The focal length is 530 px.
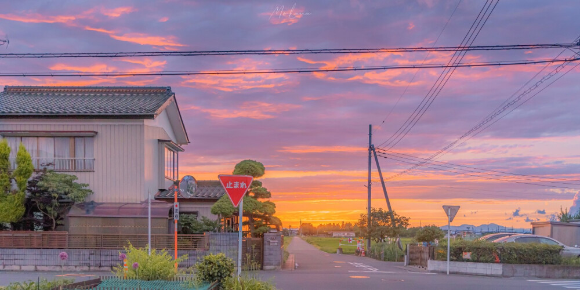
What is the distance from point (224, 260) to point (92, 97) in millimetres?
22006

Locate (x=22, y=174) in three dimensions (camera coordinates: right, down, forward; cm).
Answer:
(-1263, 141, 2497)

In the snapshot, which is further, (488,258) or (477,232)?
(477,232)

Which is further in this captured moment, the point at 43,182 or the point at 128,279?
the point at 43,182

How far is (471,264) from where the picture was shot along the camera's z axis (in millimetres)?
24516

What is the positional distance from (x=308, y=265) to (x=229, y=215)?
5893mm

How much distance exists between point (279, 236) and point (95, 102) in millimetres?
12575

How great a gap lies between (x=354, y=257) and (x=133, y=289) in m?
36.1

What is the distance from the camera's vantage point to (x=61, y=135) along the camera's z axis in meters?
26.5

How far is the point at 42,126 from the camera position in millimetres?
26672

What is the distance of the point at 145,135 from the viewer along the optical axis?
26.7 meters

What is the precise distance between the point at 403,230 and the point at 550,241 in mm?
14712

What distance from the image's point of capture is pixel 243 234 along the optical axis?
2683 cm

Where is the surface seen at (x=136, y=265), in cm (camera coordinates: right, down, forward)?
(-334, 261, 1147)

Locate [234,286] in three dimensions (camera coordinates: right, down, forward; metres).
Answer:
(-1.14, 2.92, 10.89)

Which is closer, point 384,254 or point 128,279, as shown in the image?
point 128,279

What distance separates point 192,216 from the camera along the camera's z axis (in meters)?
26.5

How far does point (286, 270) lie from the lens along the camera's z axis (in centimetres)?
2448

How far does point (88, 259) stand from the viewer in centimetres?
2339

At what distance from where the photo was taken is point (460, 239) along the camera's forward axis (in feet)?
84.7

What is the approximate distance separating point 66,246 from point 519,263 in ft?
67.5

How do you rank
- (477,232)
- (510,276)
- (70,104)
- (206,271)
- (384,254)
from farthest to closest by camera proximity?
(477,232) > (384,254) > (70,104) > (510,276) > (206,271)

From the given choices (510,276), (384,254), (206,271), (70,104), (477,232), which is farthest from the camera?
(477,232)
